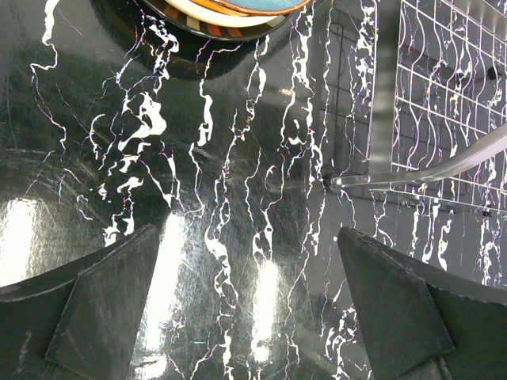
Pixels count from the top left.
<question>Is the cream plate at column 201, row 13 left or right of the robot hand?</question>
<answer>left</answer>
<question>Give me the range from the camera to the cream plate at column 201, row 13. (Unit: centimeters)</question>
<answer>26.1</answer>
